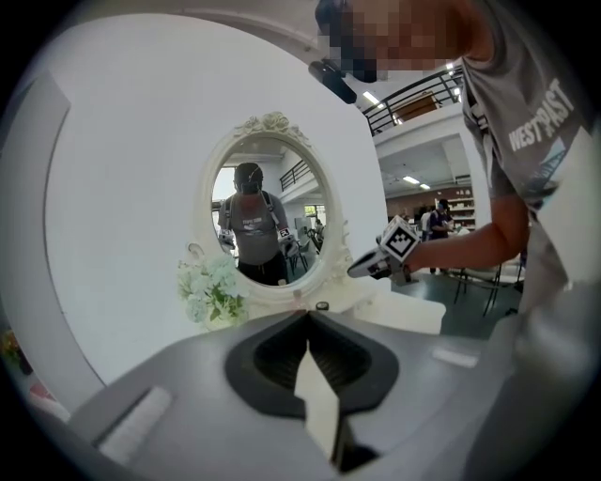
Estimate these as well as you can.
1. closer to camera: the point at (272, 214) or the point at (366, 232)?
point at (272, 214)
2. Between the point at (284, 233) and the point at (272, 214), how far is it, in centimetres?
8.1
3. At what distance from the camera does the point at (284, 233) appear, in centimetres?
52.3
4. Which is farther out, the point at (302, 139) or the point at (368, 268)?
point at (302, 139)
